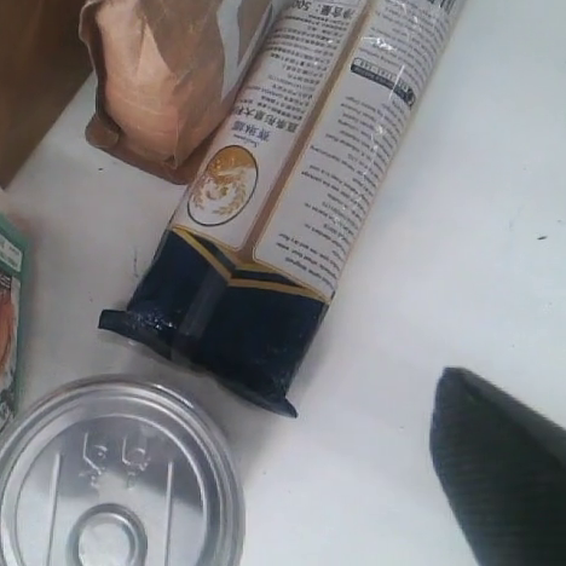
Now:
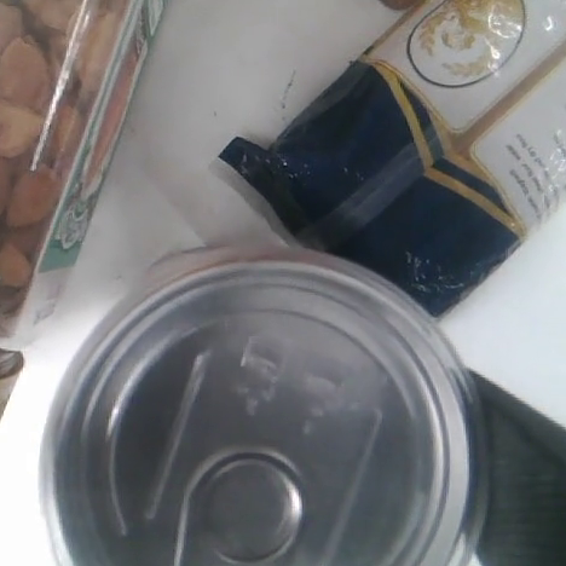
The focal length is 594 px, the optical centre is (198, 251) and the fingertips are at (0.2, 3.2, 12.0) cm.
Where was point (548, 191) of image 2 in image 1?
[321, 261]
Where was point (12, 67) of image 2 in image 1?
out of view
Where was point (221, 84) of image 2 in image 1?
[88, 278]
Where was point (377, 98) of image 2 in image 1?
[179, 249]
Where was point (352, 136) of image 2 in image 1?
[171, 279]
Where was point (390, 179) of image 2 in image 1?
[206, 297]
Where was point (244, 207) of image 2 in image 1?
[135, 355]
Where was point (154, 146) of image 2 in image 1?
[55, 339]
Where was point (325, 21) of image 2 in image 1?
[143, 211]
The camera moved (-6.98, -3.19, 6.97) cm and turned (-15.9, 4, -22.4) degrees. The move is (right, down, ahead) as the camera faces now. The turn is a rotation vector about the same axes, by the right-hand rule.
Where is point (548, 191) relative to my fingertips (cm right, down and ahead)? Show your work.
Same point in image 1: (321, 261)
Lens distortion: small
With the camera's turn undone = (321, 261) rotated by (15.9, -4, 22.4) degrees = (300, 137)
Disparity in x = 300 - 548 = -248 px
Pixels from centre = 300 - 198 = 102 px
Depth = (focal length × move right - pixels from centre × move ahead) / disparity = (594 × (-6.98) - 102 × 6.97) / (-248) = (-4146.12 - 710.94) / (-248) = -4857.06 / (-248) = 19.6 cm
Right of the camera ≈ 11.4 cm
Down from the camera ≈ -1.9 cm
From the fingertips = (right, down, depth) - fingertips = (11.4, -1.9, 19.6) - (0.2, 3.2, 12.0) = (11.2, -5.1, 7.6) cm
If I closed now, would that point be between the fingertips? no
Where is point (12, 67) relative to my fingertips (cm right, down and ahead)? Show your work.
Same point in image 1: out of view, so can't triangulate
Estimated depth ≈ 18.8 cm
Right of the camera = (x - centre x) × depth / focal length = (12 - 198) × 18.8 / 594 = -5.9 cm
Down from the camera = (y - centre y) × depth / focal length = (67 - 251) × 18.8 / 594 = -5.8 cm
From the fingertips = (right, down, depth) - fingertips = (-5.9, -5.8, 18.8) - (0.2, 3.2, 12.0) = (-6.1, -9.0, 6.8) cm
If I closed now, would that point be between the fingertips? no
